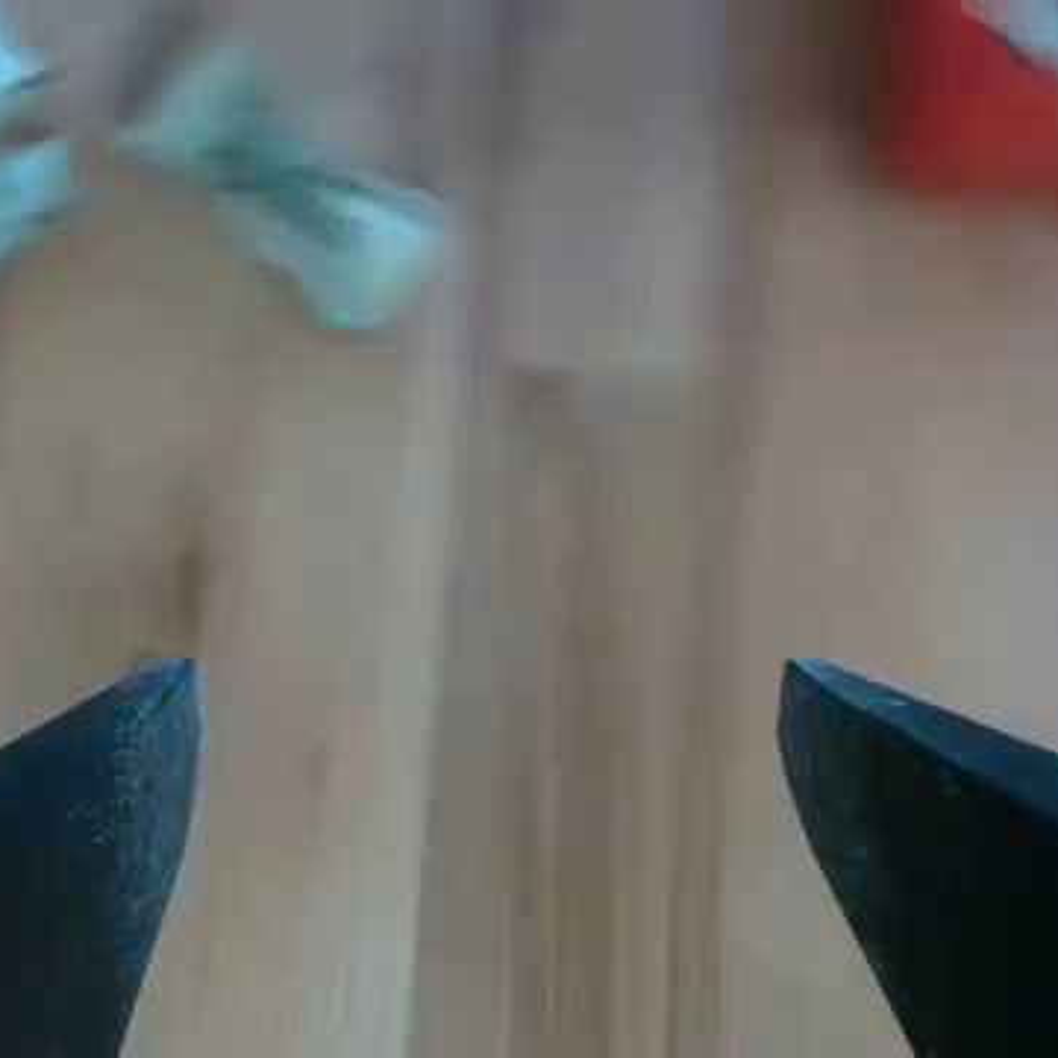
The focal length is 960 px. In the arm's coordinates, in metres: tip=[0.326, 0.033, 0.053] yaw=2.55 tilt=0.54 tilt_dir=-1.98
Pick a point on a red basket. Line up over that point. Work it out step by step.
Red basket: pixel (1006, 127)
Where the gripper would land: (509, 696)
Offset right in the image ≈ 0.084 m
Offset up in the image ≈ 0.092 m
Image right, in the arm's axes = (cos(yaw), sin(yaw)) = (cos(2.55), sin(2.55)) = (-0.830, 0.558)
Image up, in the arm's axes = (-sin(yaw), cos(yaw)) = (-0.558, -0.830)
Move = offset right × image right + offset up × image up = 0.084 × (-0.830, 0.558) + 0.092 × (-0.558, -0.830) = (-0.121, -0.029) m
Goal = tip + move = (0.326, 0.033) + (-0.121, -0.029) = (0.205, 0.004) m
Length of the move = √((-0.121)² + (-0.029)²) = 0.124 m
Lined up before moving (within 0.02 m)? 0.124 ≥ 0.02, so no
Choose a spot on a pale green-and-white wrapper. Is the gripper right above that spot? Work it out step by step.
Pale green-and-white wrapper: pixel (333, 224)
Where the gripper would land: (509, 696)
Offset right in the image ≈ -0.032 m
Offset up in the image ≈ 0.087 m
Image right, in the arm's axes = (cos(yaw), sin(yaw)) = (cos(2.55), sin(2.55)) = (-0.830, 0.558)
Image up, in the arm's axes = (-sin(yaw), cos(yaw)) = (-0.558, -0.830)
Move = offset right × image right + offset up × image up = -0.032 × (-0.830, 0.558) + 0.087 × (-0.558, -0.830) = (-0.022, -0.090) m
Goal = tip + move = (0.326, 0.033) + (-0.022, -0.090) = (0.304, -0.057) m
Length of the move = √((-0.022)² + (-0.090)²) = 0.093 m
Lined up (within 0.02 m)? 0.093 ≥ 0.02, so no
